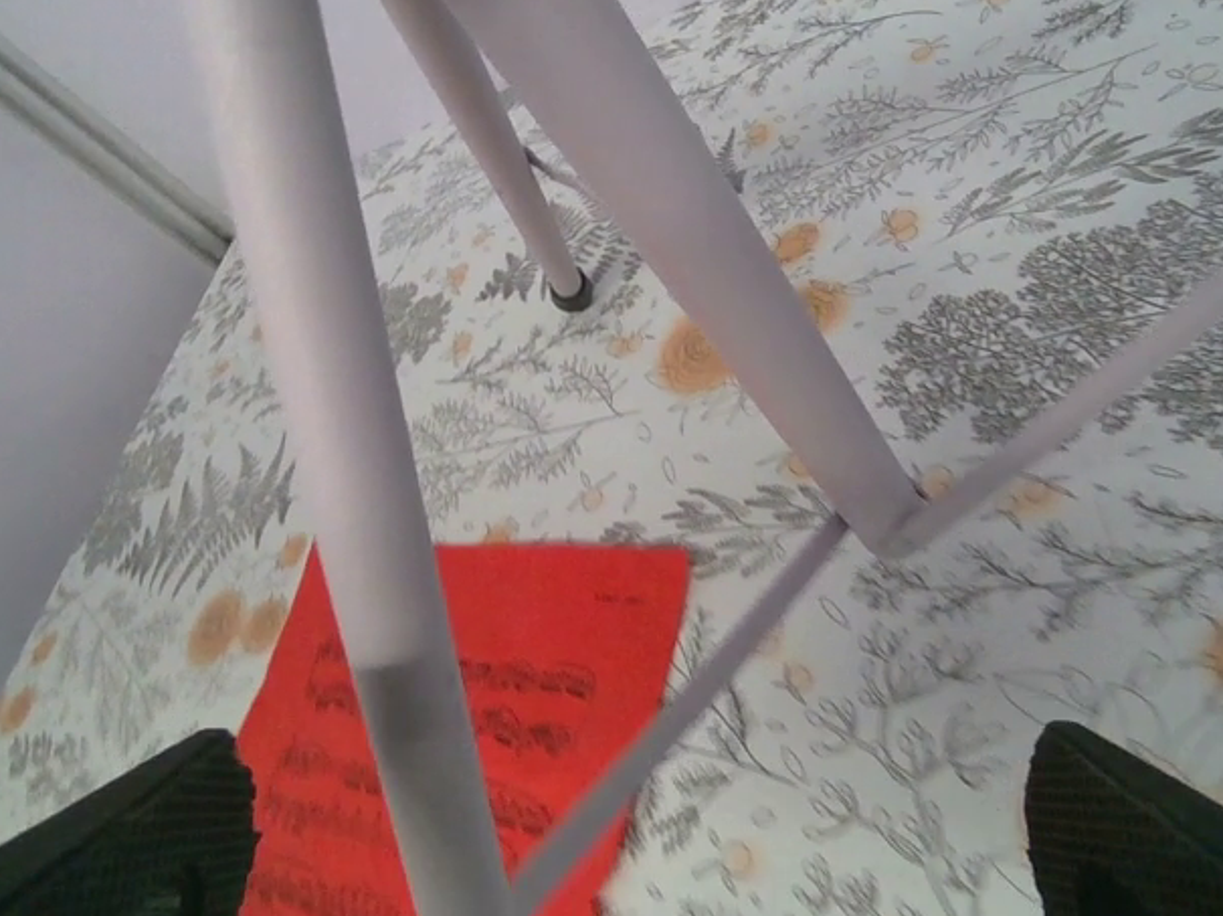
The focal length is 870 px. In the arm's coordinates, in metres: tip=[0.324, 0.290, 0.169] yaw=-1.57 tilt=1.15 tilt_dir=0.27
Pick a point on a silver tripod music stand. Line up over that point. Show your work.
Silver tripod music stand: at (550, 29)
Where the gripper would land: below the picture
Offset right in the picture ≈ 0.010 m
Offset up in the picture ≈ 0.086 m
Picture right, in the arm's axes = (cos(yaw), sin(yaw)) = (cos(-1.57), sin(-1.57)) = (0.001, -1.000)
Picture up, in the arm's axes = (-sin(yaw), cos(yaw)) = (1.000, 0.001)
Move = offset right × picture right + offset up × picture up = 0.010 × (0.001, -1.000) + 0.086 × (1.000, 0.001) = (0.086, -0.010) m
Goal = tip + move = (0.324, 0.290) + (0.086, -0.010) = (0.410, 0.280) m
Distance to move = √(0.086² + (-0.010)²) = 0.087 m
Lined up already (within 0.02 m)? 0.087 ≥ 0.02, so no
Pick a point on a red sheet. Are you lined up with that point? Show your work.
Red sheet: at (569, 611)
Where the gripper would land: below the picture
Offset right in the picture ≈ -0.125 m
Offset up in the picture ≈ 0.122 m
Picture right, in the arm's axes = (cos(yaw), sin(yaw)) = (cos(-1.57), sin(-1.57)) = (0.001, -1.000)
Picture up, in the arm's axes = (-sin(yaw), cos(yaw)) = (1.000, 0.001)
Move = offset right × picture right + offset up × picture up = -0.125 × (0.001, -1.000) + 0.122 × (1.000, 0.001) = (0.122, 0.125) m
Goal = tip + move = (0.324, 0.290) + (0.122, 0.125) = (0.446, 0.415) m
Distance to move = √(0.122² + 0.125²) = 0.175 m
Lined up (within 0.02 m)? 0.175 ≥ 0.02, so no
